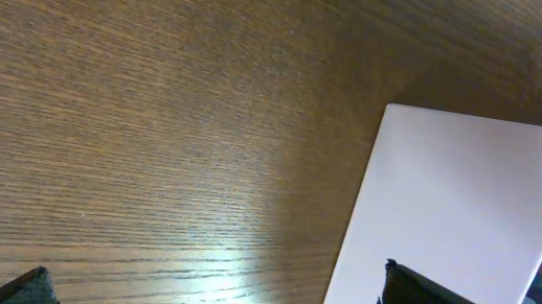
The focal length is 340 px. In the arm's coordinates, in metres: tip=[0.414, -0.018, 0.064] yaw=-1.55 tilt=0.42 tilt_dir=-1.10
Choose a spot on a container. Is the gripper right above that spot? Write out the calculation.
Container: at (451, 221)
Going straight down, the gripper lands at: (161, 193)
Gap right in the picture ≈ 0.127 m
Gap up in the picture ≈ -0.011 m
Picture right, in the arm's axes = (cos(yaw), sin(yaw)) = (cos(-1.55), sin(-1.55)) = (0.021, -1.000)
Picture up, in the arm's axes = (-sin(yaw), cos(yaw)) = (1.000, 0.021)
Move = gap right * picture right + gap up * picture up = 0.127 * (0.021, -1.000) + (-0.011) * (1.000, 0.021) = (-0.008, -0.127) m
New position = tip + move = (0.414, -0.018) + (-0.008, -0.127) = (0.406, -0.145) m
Distance to move = sqrt((-0.008)^2 + (-0.127)^2) = 0.127 m
Lined up (within 0.02 m)? 0.127 >= 0.02, so no
